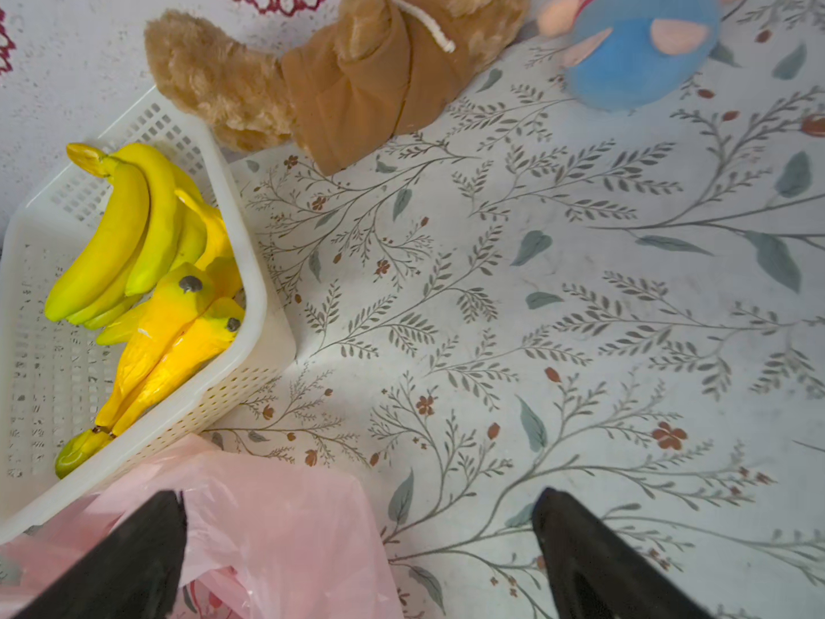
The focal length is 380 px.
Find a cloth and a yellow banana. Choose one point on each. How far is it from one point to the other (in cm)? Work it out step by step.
Cloth: pixel (373, 98), depth ≈ 30.3 cm
Yellow banana: pixel (217, 334), depth ≈ 24.3 cm
Gap in the image plane ≈ 19.6 cm
Depth gap = 30.3 - 24.3 = 6.0 cm
Straight-line distance = sqrt(gap in the image plane^2 + depth gap^2) = sqrt(19.6^2 + 6.0^2) = 20.5 cm
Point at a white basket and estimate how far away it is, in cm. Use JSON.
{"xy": [49, 372], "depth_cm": 36.7}
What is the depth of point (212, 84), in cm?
28.5
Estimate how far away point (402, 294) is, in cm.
31.0
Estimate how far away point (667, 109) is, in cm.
27.2
